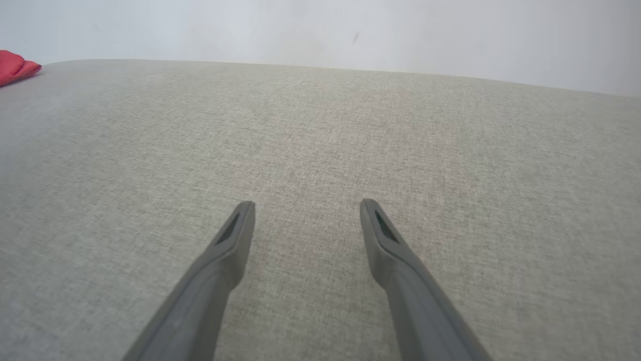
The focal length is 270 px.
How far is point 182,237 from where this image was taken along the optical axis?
11.0cm

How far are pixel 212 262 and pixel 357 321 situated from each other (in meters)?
0.050

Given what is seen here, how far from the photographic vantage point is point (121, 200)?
129 mm

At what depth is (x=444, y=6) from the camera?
0.377m

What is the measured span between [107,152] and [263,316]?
0.152 metres

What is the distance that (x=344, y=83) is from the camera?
0.237 metres

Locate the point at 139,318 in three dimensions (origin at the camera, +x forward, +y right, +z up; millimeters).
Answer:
(87, -64, -49)

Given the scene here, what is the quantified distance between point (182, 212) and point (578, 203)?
0.183m

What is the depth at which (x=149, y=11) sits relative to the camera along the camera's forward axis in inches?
20.45

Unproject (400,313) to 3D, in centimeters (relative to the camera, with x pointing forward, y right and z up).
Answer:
(6.8, 2.2, -3.6)

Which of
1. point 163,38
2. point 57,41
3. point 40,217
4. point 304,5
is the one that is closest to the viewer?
point 40,217

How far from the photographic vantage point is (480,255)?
9.8 centimetres

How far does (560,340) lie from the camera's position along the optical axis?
7.5 cm

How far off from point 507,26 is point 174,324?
1.604 ft

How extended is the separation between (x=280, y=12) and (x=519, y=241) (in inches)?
18.98

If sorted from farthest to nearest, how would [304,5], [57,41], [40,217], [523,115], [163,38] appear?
[57,41]
[163,38]
[304,5]
[523,115]
[40,217]

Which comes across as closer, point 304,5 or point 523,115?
point 523,115

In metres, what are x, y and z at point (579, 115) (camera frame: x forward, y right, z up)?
(0.183, 0.184, 0.047)

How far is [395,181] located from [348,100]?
0.100m

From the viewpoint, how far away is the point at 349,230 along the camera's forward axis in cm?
11.0

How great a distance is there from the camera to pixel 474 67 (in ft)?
1.326

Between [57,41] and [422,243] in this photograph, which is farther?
[57,41]
